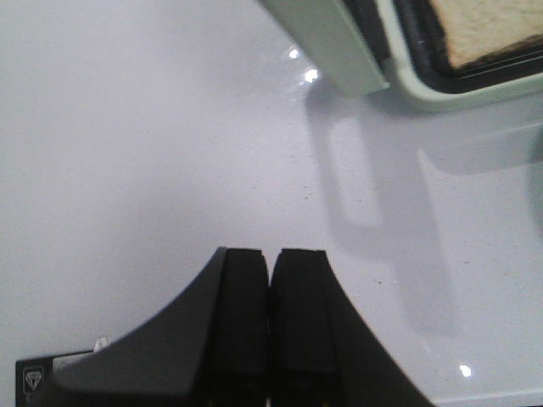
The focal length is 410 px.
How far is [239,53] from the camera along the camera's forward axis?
1.310 feet

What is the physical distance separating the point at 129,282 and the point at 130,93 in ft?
0.621

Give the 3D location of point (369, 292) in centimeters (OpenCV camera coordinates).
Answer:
(7.3, 8.1, 31.6)

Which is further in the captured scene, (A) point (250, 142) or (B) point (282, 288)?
(A) point (250, 142)

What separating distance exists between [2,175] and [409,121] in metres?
0.419

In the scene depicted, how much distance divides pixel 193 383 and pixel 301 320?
0.028 m

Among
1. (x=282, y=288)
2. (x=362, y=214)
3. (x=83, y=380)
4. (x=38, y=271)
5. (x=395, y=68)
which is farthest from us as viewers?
(x=38, y=271)

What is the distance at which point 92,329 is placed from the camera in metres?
0.377

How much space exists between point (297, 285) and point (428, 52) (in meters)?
0.242

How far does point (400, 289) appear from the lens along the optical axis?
0.310 metres

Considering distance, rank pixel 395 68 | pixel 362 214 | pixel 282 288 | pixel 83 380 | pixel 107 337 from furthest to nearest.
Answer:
pixel 107 337 → pixel 362 214 → pixel 395 68 → pixel 282 288 → pixel 83 380

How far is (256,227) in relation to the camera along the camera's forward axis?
354mm

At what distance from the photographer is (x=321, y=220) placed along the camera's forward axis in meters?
0.339

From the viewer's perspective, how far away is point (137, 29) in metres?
0.445

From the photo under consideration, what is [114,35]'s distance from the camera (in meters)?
0.453

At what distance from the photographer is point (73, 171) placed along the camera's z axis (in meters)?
0.425

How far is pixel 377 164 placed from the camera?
33.6cm

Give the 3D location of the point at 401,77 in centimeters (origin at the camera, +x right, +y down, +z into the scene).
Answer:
(8.9, -7.4, 28.9)

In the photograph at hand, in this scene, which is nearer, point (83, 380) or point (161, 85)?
point (83, 380)

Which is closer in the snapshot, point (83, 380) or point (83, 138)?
point (83, 380)

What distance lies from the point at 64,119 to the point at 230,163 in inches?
7.93

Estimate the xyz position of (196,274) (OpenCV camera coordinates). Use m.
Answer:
(-0.066, 0.078, 0.360)

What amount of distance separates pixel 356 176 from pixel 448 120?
8.2cm
